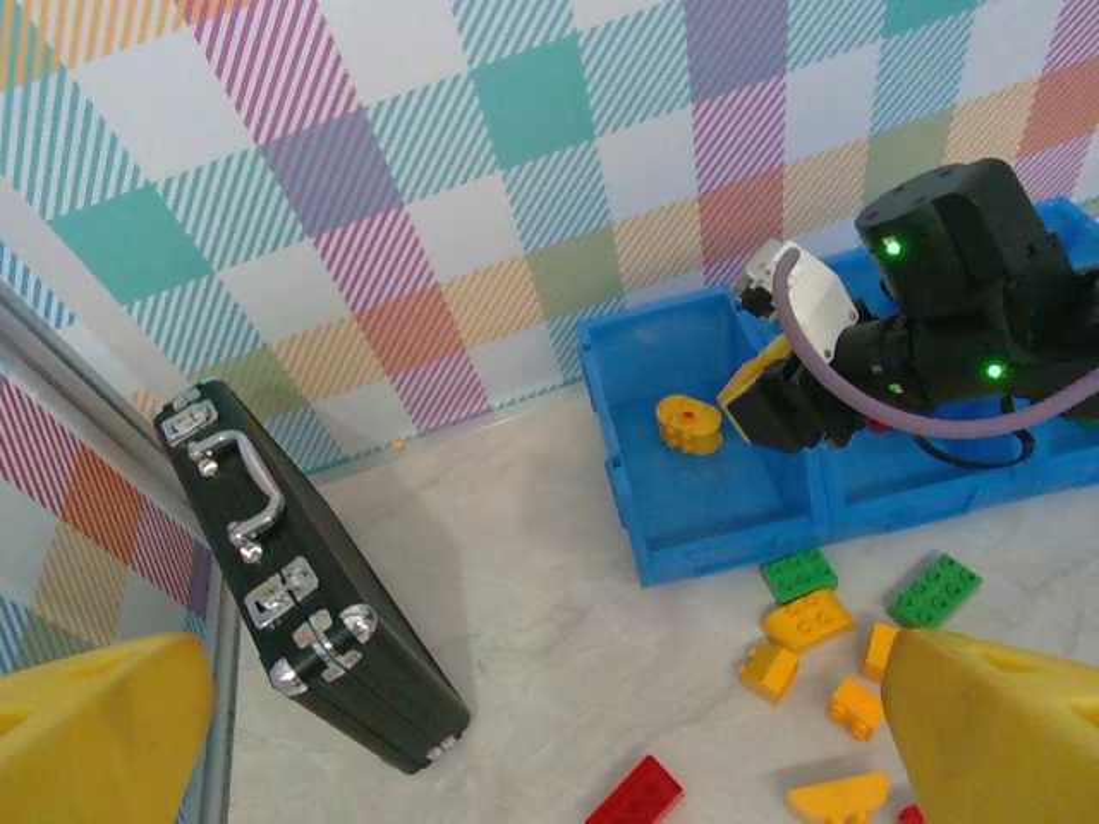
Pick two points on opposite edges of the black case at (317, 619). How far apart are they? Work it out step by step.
Real span ≈ 33.9 cm
Edges: (169, 403), (419, 768)
Span in the image = √((419 - 169)² + (768 - 403)²) = 442 px
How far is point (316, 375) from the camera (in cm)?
68.5
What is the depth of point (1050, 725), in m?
0.065
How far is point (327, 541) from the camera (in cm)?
42.7
